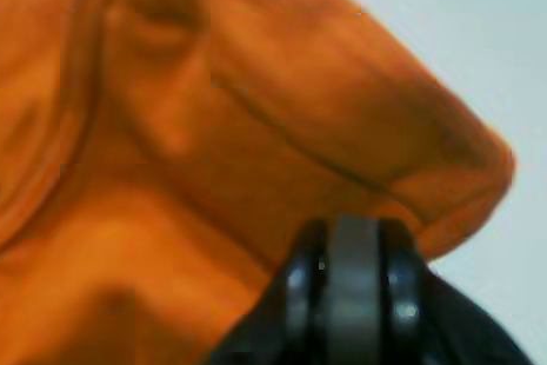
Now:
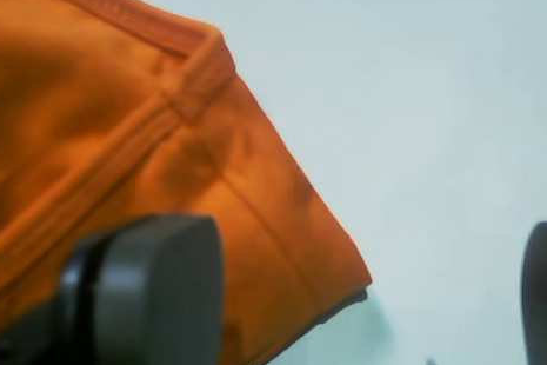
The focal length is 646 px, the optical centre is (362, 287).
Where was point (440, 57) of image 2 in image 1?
out of view
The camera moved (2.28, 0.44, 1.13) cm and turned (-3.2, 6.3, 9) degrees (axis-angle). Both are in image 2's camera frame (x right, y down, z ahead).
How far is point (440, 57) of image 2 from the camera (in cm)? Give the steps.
In image 1: out of view, so can't triangulate
Depth by eye ≈ 23.8 cm
